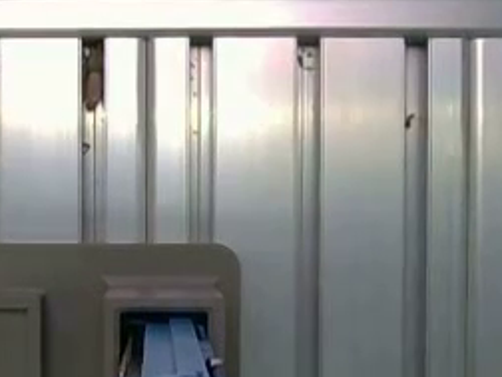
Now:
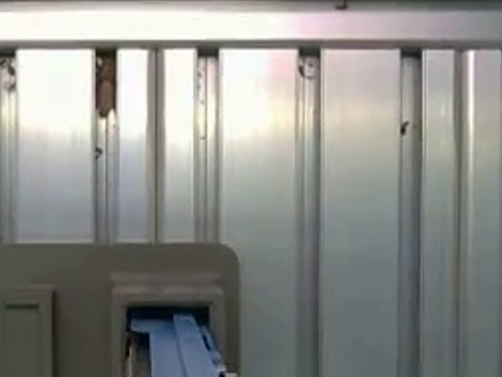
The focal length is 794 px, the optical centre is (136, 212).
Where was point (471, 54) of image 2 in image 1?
[479, 43]
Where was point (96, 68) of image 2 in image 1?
[83, 59]
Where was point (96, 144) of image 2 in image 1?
[83, 139]
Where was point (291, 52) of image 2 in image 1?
[289, 41]
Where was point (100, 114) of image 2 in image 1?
[88, 107]
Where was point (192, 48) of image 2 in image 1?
[184, 37]
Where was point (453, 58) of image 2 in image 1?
[460, 47]
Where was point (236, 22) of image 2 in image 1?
[231, 10]
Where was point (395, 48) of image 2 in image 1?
[399, 37]
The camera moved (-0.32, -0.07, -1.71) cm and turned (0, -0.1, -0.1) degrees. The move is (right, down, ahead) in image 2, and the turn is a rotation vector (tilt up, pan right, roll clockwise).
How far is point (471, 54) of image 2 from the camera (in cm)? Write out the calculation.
Match in image 1: (479, 43)
Lens distortion: small
Corrected for the turn = (479, 43) rotated by (0, 0.1, 0.1) degrees = (481, 43)
Shift in y = 43 - 54 = -11 px
Pixels from centre = 43 - 212 = -169 px
Depth = (focal length * move down - pixels from centre * move ahead) / shift = (794 * (-0.07) - (-169) * (-1.71)) / (-11) = (-55.58 - 288.99) / (-11) = -344.57 / (-11) = 31.3 cm
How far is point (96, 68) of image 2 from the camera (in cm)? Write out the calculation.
Match in image 1: (83, 59)
Lens distortion: small
Corrected for the turn = (83, 59) rotated by (0, 0.1, 0.1) degrees = (85, 59)
Shift in x = 85 - 96 = -11 px
Pixels from centre = 85 - 136 = -51 px
Depth = (focal length * move right - pixels from centre * move ahead) / shift = (794 * (-0.32) - (-51) * (-1.71)) / (-11) = (-254.08 - 87.21) / (-11) = -341.29 / (-11) = 31.0 cm
